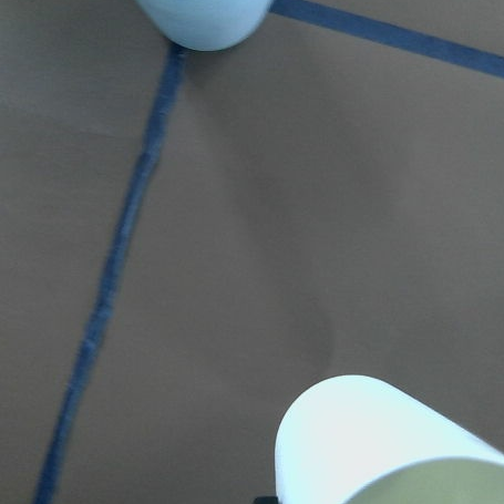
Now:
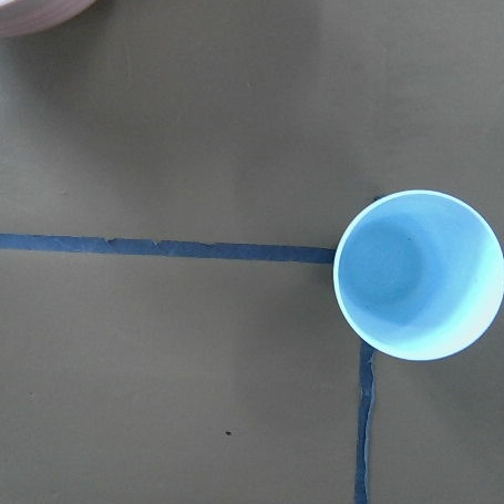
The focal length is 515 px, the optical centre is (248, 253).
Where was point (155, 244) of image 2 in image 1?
out of view
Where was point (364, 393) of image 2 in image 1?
[145, 150]
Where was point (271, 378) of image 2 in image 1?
[29, 104]
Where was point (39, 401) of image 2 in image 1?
out of view
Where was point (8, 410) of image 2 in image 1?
out of view
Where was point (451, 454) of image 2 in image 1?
[237, 251]
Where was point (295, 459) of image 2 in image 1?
[38, 216]
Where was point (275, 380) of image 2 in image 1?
[33, 108]
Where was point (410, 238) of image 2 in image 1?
out of view
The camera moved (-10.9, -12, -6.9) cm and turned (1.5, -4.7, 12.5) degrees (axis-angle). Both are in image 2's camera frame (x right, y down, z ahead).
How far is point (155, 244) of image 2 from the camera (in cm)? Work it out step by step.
Same point in image 1: out of view, so can't triangulate
Estimated depth ≈ 32.2 cm
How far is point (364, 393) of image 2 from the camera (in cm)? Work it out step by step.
Same point in image 1: (145, 150)
Lens distortion: small
Corrected for the turn = (145, 150) rotated by (-1.5, 4.7, -12.5) degrees = (170, 185)
Parallax in y = 185 − 393 = -208 px
Pixels from centre = 185 − 253 = -68 px
Depth = (focal length × move down − pixels from centre × move ahead) ÷ parallax = (515 × (-12) − (-68) × (-6.9)) ÷ (-208) = (-6180 − 469.2) ÷ (-208) = -6649.2 ÷ (-208) = 32.0 cm
